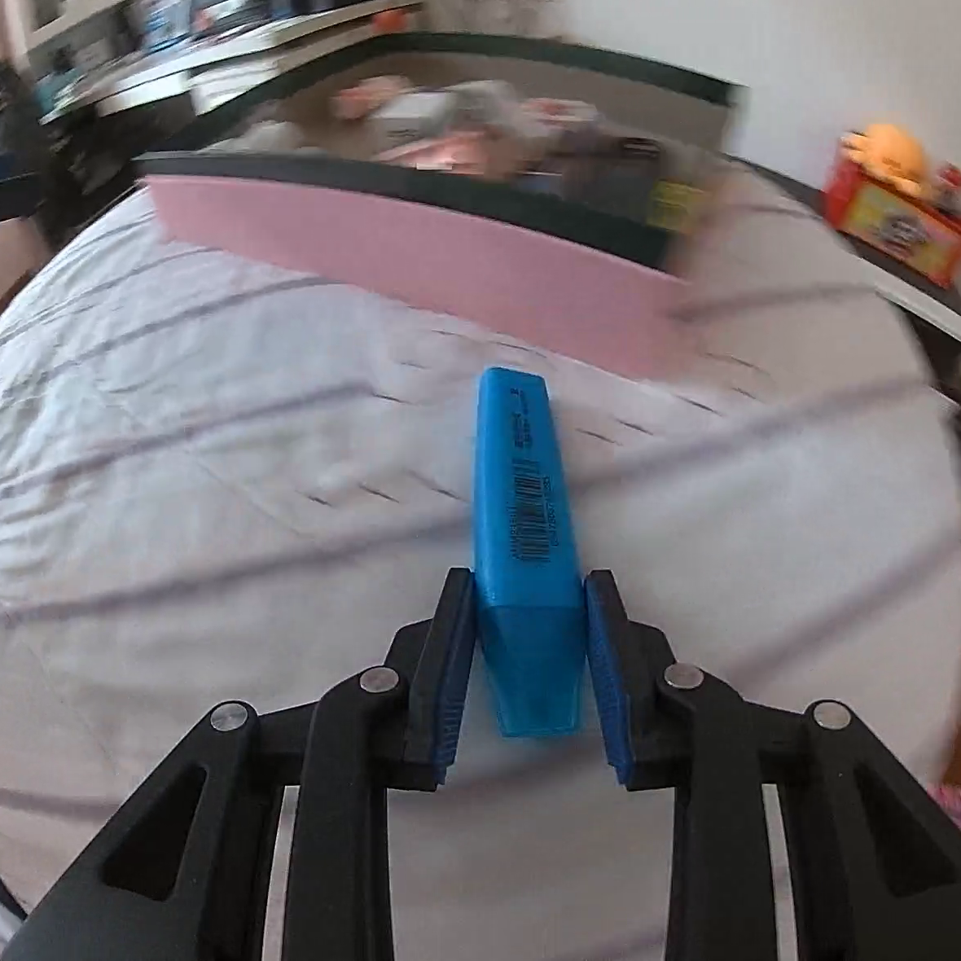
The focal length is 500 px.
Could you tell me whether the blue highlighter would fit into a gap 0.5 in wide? nope
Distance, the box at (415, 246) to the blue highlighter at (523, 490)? approximately 3.5 in
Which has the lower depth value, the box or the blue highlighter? the blue highlighter
